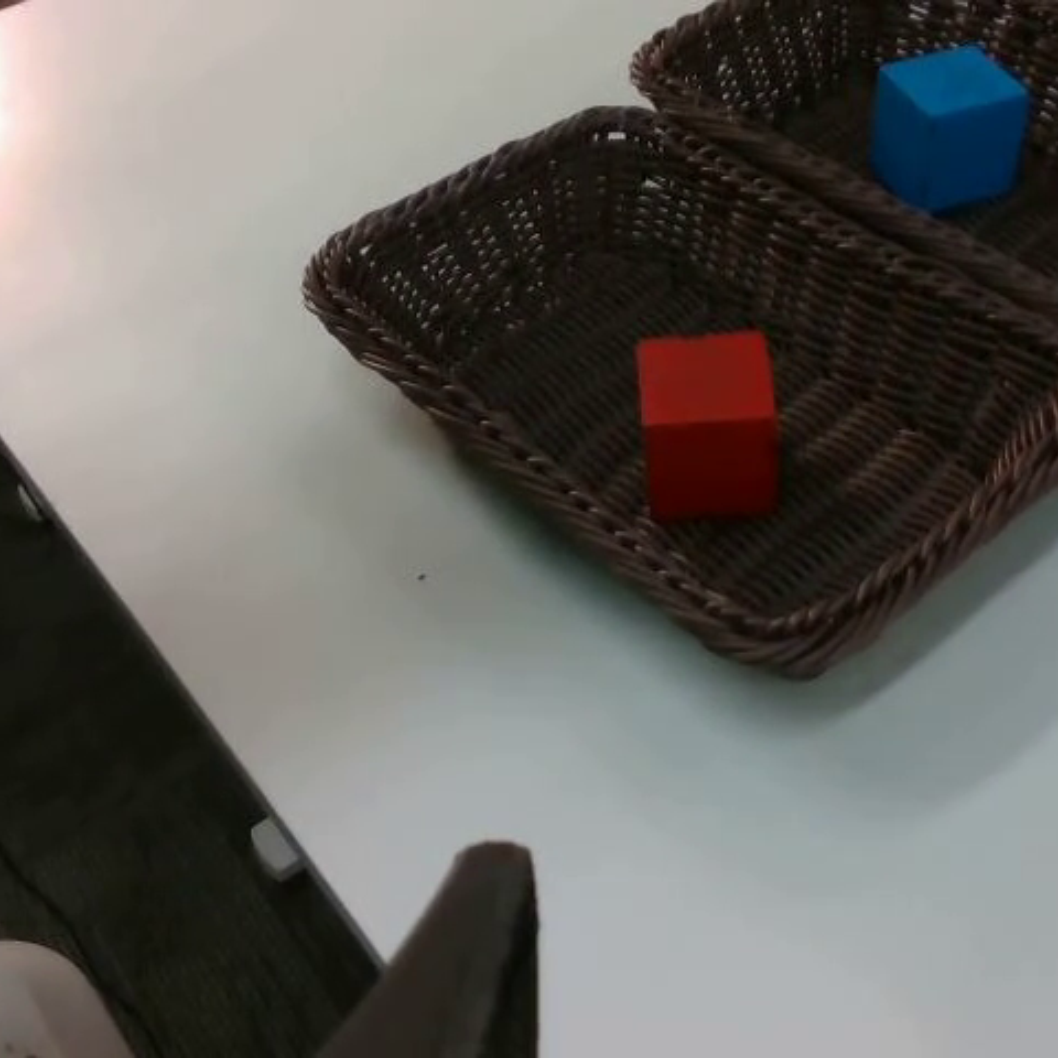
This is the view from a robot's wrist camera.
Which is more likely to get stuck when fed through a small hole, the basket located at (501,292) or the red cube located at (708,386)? the basket
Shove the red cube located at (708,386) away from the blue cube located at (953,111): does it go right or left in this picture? left
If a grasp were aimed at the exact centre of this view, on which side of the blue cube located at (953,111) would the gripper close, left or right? left
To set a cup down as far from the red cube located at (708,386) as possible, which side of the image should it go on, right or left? left
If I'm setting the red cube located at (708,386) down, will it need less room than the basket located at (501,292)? yes
